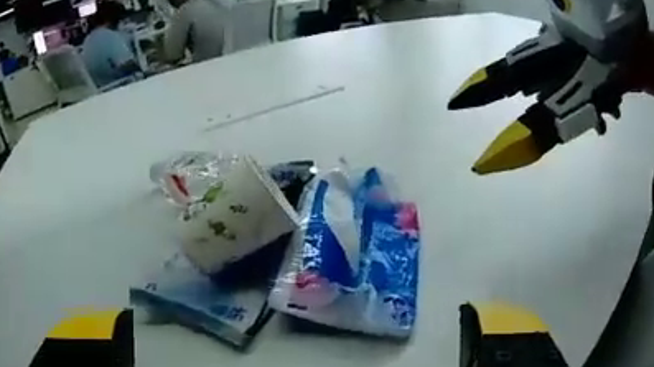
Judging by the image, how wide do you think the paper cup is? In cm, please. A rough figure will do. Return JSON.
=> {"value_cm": 5}
